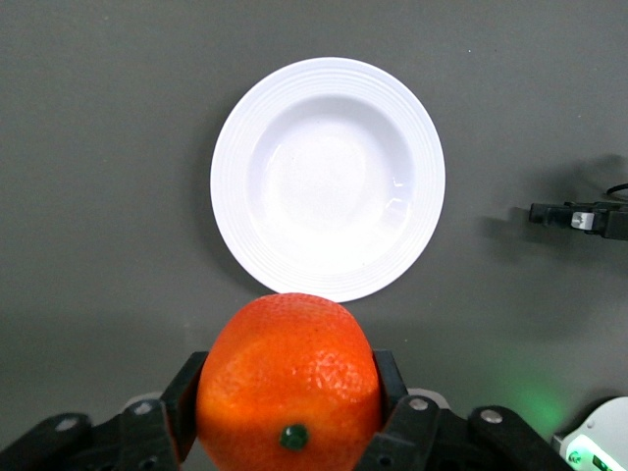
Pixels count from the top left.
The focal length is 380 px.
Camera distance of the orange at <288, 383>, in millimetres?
114 mm.
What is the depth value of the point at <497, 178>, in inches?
16.7 in.
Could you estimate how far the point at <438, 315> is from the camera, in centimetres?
43.7 cm.
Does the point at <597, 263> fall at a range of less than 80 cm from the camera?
Yes.
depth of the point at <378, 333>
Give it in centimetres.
42.1 cm.
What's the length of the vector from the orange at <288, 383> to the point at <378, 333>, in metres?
0.322 m.
